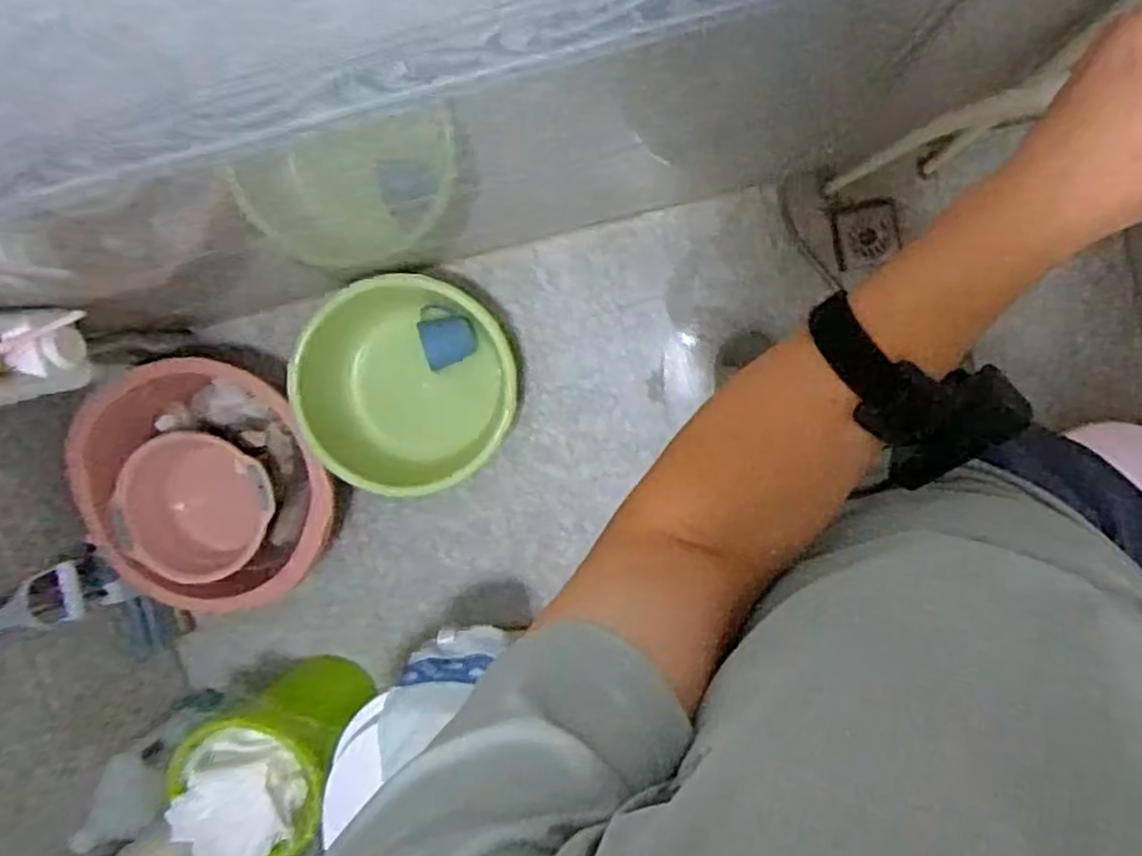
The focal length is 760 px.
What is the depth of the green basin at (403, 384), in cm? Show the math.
Opposite edges: (286, 384), (522, 384)
Physical size: about 41.2 cm
Apparent size = 522 - 286 = 236 px
Depth = focal length * physical size / apparent size = 760 * 41.2 / 236 = 132.7 cm
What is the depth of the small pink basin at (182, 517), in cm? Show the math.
Opposite edges: (108, 506), (277, 506)
Physical size: about 32.7 cm
Apparent size = 277 - 108 = 169 px
Depth = focal length * physical size / apparent size = 760 * 32.7 / 169 = 147.1 cm
